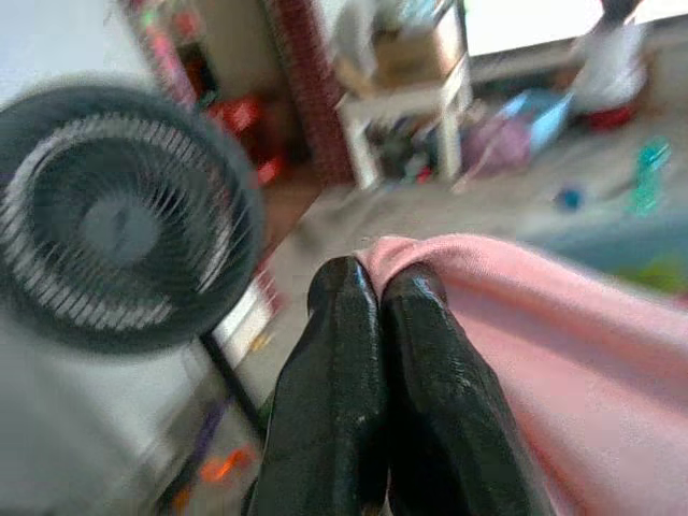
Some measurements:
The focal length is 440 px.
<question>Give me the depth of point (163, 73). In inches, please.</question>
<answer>37.6 inches</answer>
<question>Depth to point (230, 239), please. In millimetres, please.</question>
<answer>456 millimetres</answer>
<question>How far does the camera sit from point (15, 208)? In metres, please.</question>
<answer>0.354 metres</answer>
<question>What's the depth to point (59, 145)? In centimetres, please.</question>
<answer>37.0 centimetres</answer>
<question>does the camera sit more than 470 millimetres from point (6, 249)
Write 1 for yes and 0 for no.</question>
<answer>0</answer>
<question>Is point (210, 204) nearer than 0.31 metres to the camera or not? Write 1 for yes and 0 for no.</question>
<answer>0</answer>
